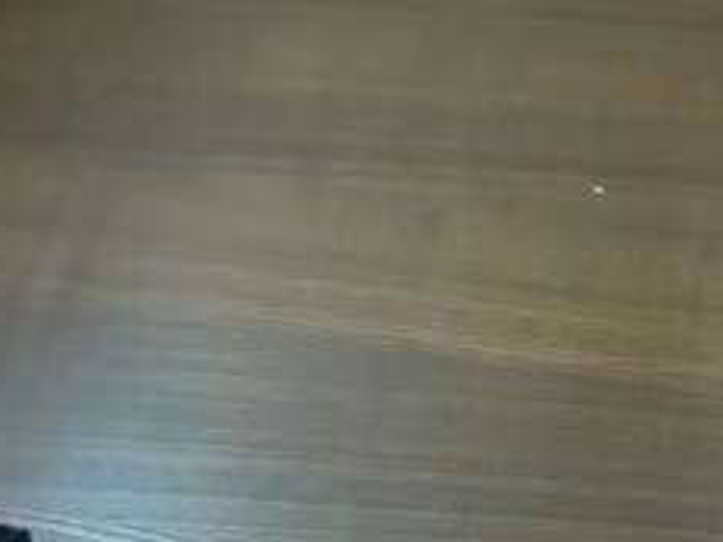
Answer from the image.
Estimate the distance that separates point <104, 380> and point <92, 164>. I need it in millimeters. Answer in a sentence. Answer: A string stretched from point <104, 380> to point <92, 164> would measure 159 mm.
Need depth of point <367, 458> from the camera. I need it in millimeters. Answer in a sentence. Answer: The estimated depth of point <367, 458> from the camera is 554 mm.
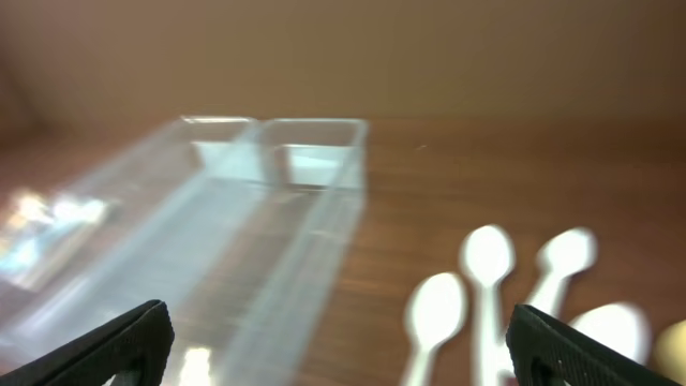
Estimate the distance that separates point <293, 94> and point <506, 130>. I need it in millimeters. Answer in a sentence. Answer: A string stretched from point <293, 94> to point <506, 130> would measure 371 mm.
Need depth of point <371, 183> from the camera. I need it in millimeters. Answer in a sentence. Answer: The estimated depth of point <371, 183> from the camera is 454 mm.
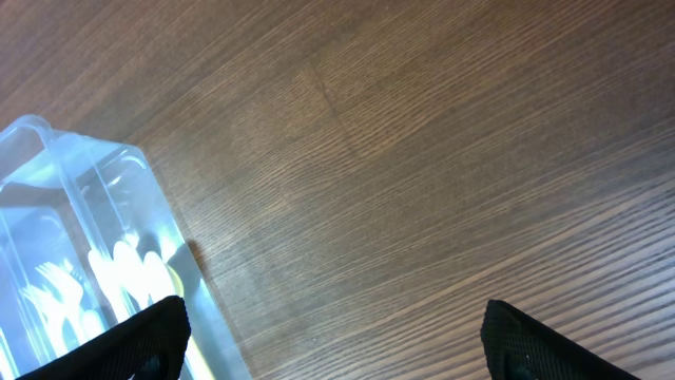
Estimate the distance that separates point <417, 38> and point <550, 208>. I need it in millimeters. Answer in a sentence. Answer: A string stretched from point <417, 38> to point <550, 208> would measure 165 mm.
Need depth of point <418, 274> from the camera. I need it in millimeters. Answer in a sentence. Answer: The estimated depth of point <418, 274> from the camera is 275 mm.
